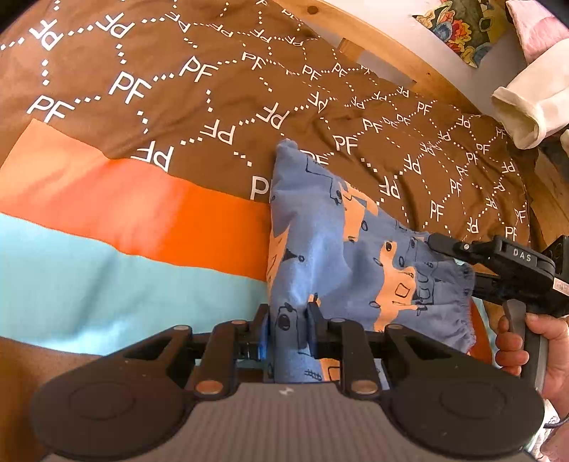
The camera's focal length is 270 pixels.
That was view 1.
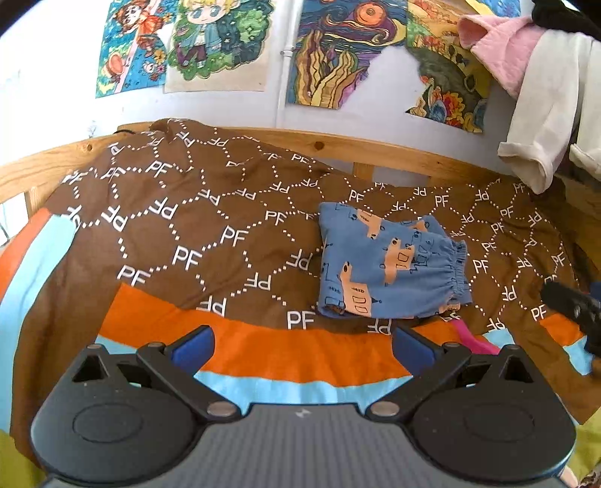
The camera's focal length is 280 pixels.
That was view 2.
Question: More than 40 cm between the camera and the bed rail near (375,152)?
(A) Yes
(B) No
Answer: A

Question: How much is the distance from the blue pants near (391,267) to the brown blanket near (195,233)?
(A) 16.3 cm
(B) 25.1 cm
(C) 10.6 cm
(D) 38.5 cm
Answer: B

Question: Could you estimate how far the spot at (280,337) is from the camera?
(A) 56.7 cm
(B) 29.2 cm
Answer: B

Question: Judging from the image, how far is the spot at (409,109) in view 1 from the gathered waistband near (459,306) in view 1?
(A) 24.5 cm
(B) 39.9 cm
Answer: B

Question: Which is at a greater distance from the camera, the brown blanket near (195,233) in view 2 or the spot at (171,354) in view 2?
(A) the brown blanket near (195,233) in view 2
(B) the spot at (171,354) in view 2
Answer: A

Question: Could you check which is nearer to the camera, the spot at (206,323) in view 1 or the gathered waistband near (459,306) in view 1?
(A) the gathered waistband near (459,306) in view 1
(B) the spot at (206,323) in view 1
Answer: B

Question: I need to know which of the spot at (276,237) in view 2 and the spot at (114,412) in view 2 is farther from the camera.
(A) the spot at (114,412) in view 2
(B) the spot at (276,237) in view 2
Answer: B

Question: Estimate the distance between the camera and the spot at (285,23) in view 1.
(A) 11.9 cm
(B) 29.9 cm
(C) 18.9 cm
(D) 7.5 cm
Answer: B

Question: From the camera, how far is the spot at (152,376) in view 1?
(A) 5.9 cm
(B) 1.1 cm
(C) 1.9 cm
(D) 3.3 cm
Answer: A

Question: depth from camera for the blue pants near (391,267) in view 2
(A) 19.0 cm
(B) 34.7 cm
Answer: B

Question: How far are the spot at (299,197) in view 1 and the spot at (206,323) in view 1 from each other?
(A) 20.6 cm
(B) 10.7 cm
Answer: B

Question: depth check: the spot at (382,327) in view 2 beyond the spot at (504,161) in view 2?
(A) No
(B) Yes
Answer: A

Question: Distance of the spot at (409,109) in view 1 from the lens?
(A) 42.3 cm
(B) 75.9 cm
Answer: A

